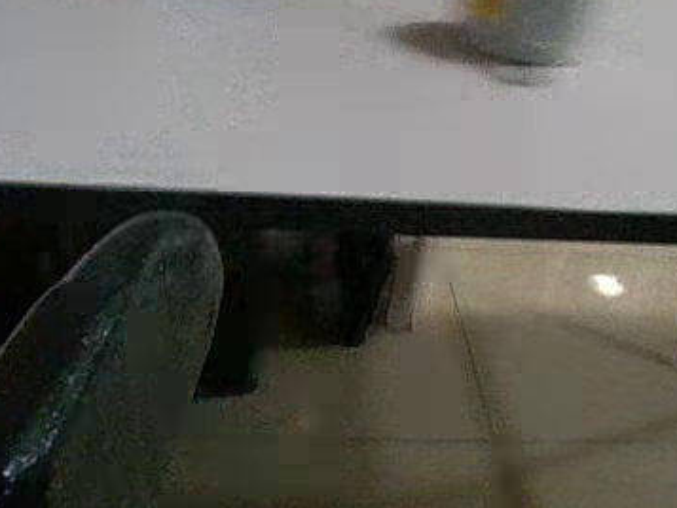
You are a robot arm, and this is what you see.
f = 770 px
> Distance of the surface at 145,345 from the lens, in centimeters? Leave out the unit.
7.8
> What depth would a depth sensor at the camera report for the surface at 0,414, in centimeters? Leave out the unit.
6.4
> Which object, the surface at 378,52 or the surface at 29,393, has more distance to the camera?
surface at 378,52
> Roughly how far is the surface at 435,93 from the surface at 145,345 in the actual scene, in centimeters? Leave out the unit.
33.9
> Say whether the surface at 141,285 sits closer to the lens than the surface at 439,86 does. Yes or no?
yes
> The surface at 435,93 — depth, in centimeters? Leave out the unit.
39.7
